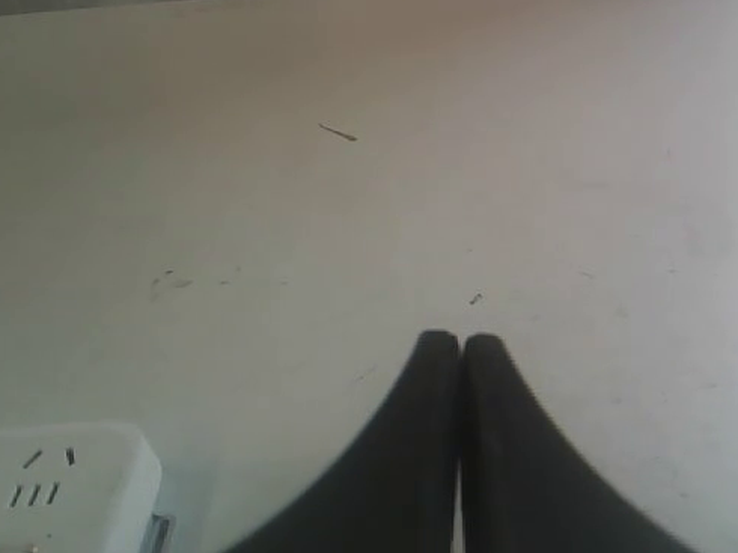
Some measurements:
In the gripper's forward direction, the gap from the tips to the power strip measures 10 cm.
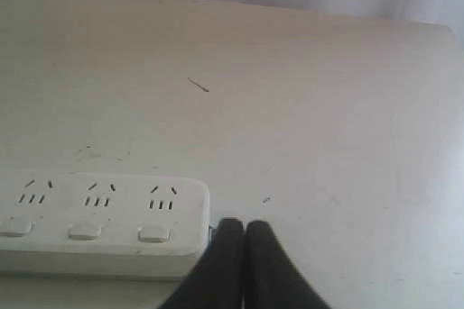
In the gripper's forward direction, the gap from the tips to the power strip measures 13 cm.
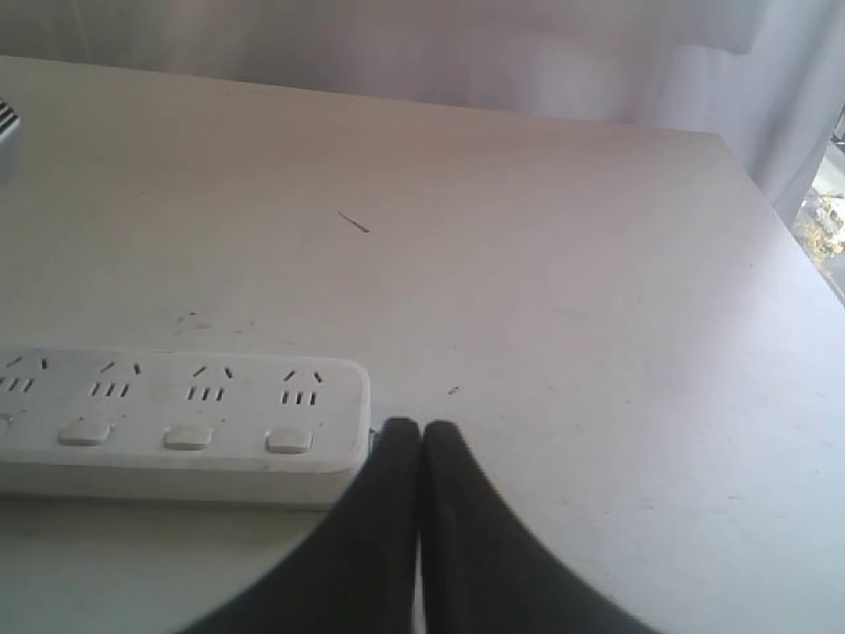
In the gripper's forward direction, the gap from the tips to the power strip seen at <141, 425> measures 13 cm.
